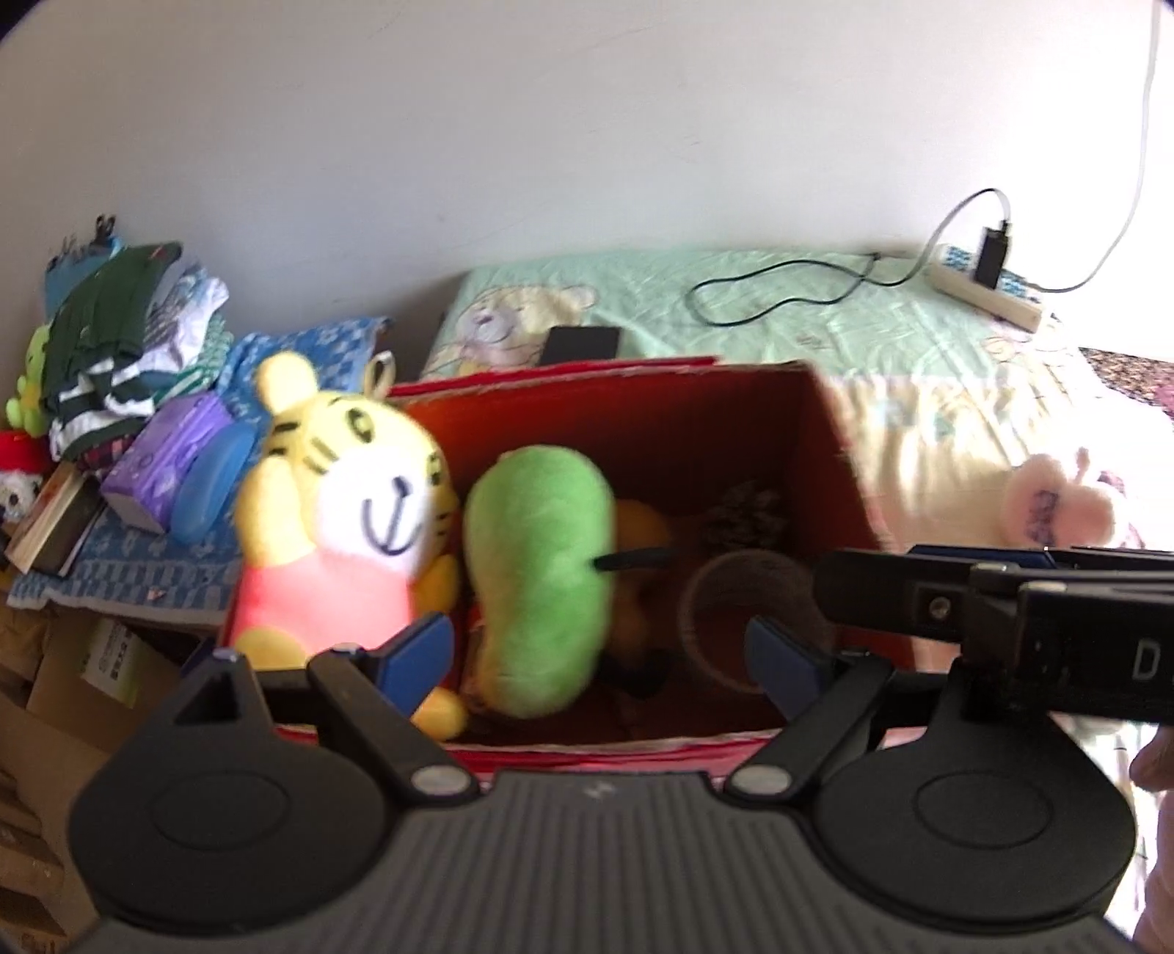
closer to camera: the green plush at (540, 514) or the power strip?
The green plush.
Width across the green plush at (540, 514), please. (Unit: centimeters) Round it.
6 cm.
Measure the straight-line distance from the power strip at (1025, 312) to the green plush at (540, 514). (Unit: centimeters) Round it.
63 cm.
